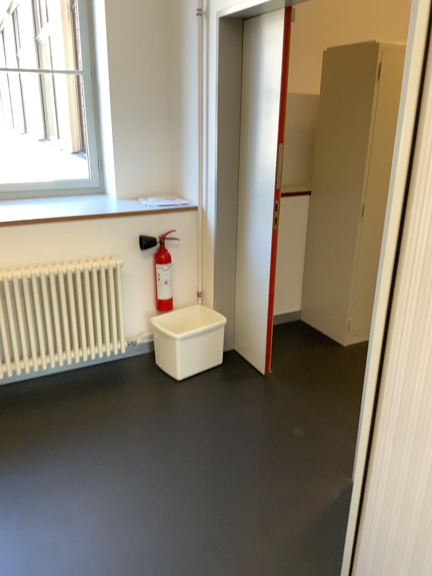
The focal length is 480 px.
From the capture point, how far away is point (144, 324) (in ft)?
9.94

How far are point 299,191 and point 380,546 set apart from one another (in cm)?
271

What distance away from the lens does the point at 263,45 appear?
249 cm

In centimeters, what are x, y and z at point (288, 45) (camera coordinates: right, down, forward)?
(50, -163, 331)

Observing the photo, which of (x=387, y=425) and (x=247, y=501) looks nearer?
(x=387, y=425)

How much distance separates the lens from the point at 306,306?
3.62 metres

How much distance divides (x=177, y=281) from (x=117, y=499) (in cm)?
151

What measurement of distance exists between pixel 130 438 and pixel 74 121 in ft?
7.13

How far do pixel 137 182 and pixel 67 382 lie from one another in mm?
1407

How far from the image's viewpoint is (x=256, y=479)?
6.92ft

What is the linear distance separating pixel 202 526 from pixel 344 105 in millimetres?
2492

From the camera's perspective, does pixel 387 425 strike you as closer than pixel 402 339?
No

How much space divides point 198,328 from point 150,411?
22.5 inches

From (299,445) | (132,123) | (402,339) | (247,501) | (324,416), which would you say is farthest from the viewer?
(132,123)

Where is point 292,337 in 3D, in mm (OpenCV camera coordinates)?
(564, 407, 3500)

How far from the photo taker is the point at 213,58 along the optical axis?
2.63 meters

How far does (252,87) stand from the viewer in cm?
259

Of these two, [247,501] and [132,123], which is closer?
[247,501]

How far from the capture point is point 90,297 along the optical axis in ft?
9.14

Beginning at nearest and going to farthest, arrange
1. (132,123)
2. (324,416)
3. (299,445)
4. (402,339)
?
(402,339) → (299,445) → (324,416) → (132,123)

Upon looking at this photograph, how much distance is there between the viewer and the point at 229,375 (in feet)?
9.67

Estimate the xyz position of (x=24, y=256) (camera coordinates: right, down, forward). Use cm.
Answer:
(-106, -14, 268)

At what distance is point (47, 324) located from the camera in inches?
107
